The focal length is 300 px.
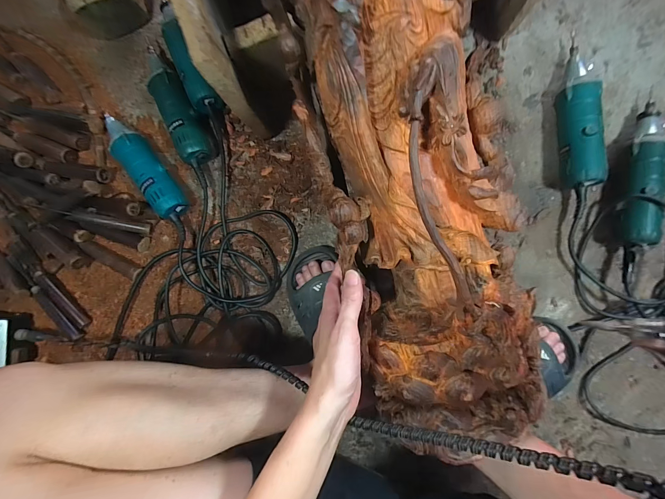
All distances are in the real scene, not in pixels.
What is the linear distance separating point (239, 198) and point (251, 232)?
0.202 ft

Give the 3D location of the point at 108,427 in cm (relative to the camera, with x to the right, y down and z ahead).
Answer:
(-17.3, 13.8, 23.5)

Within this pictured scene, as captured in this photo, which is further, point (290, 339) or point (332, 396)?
point (290, 339)

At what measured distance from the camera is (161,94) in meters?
0.488

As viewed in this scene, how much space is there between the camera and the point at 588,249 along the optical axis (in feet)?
1.558

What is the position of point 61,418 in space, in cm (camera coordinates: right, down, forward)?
(-19.7, 12.3, 22.1)

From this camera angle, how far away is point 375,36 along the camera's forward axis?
0.818 ft

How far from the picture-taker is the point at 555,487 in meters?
0.280

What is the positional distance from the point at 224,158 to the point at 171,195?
104 millimetres

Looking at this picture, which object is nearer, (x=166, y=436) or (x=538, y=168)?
(x=166, y=436)

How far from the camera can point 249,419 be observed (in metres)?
0.307

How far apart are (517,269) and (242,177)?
480 millimetres

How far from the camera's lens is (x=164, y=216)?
0.481 meters

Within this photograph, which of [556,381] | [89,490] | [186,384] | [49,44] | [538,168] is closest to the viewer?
[89,490]

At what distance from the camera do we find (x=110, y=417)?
9.40 inches

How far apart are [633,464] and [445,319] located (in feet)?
1.480

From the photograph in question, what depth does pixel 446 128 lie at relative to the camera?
0.246 metres

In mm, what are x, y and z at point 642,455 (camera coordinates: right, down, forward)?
(472, 315, 463)

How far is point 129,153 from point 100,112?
0.127m

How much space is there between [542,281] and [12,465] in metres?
0.628

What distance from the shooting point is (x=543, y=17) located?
0.488 m

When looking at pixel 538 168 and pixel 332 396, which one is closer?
pixel 332 396

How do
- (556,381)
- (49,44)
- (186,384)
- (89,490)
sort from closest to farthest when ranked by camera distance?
(89,490) → (186,384) → (556,381) → (49,44)
